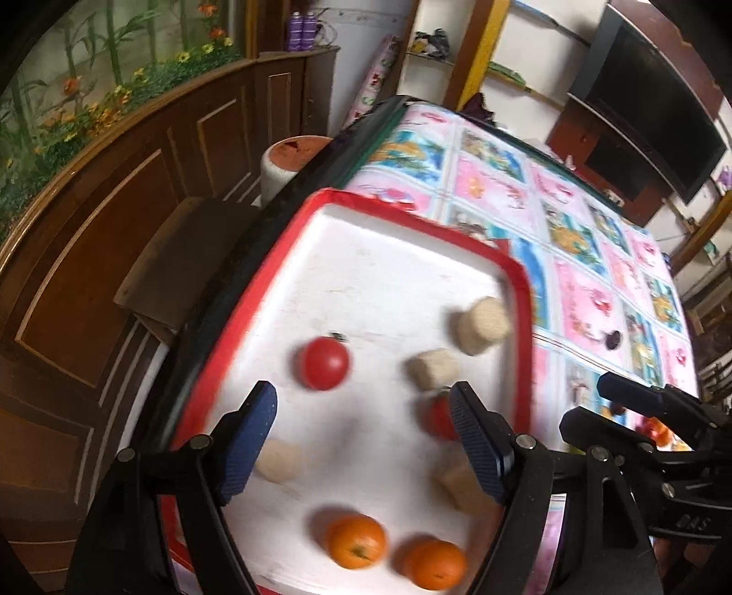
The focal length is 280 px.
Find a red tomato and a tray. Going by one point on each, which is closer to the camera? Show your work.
Red tomato: pixel (324, 362), depth ~ 15.6 cm
Tray: pixel (357, 267), depth ~ 22.3 cm
Comparison: 15.6 < 22.3
Closer: red tomato
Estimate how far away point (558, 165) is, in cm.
47.6
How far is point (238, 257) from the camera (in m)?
0.221
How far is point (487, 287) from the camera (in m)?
0.239
